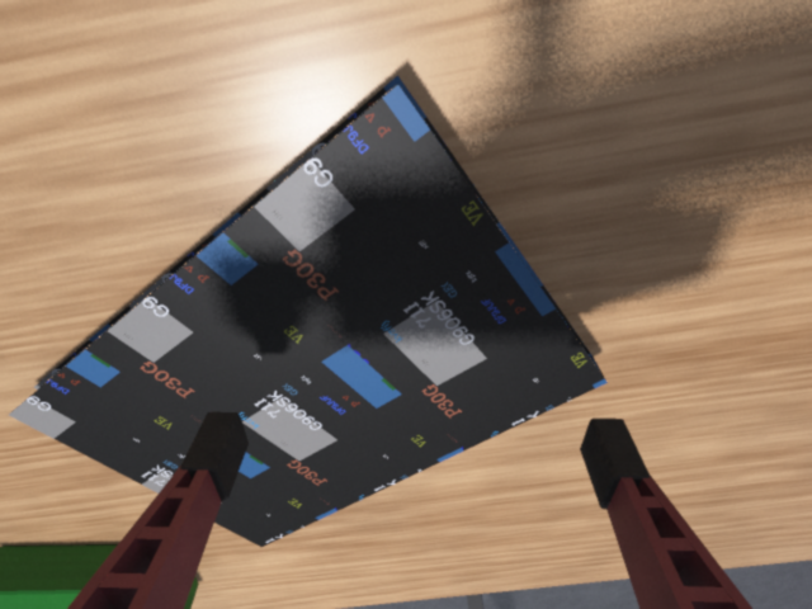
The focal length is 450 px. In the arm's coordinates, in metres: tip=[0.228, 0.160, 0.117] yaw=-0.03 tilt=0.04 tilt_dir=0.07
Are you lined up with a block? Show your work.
Block: at (52, 574)
Where the gripper would land: (409, 349)
Offset right in the picture ≈ -0.192 m
Offset up in the picture ≈ -0.154 m
Picture right, in the arm's axes = (cos(yaw), sin(yaw)) = (cos(-0.03), sin(-0.03)) = (1.000, -0.030)
Picture up, in the arm's axes = (-sin(yaw), cos(yaw)) = (0.030, 1.000)
Move = offset right · picture right + offset up · picture up = -0.192 · (1.000, -0.030) + (-0.154) · (0.030, 1.000) = (-0.197, -0.148) m
Target = tip + move = (0.228, 0.160) + (-0.197, -0.148) = (0.031, 0.012) m
Distance to move = √((-0.197)² + (-0.148)²) = 0.246 m
Lined up (within 0.02 m)? 0.246 ≥ 0.02, so no
